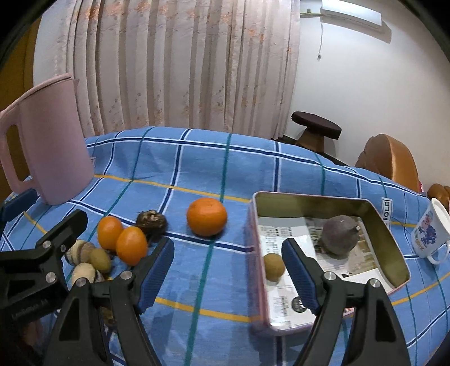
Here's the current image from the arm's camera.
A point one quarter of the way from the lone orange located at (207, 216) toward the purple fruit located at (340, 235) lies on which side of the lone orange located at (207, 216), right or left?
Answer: right
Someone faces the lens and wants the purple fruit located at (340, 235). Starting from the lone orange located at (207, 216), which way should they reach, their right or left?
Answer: left
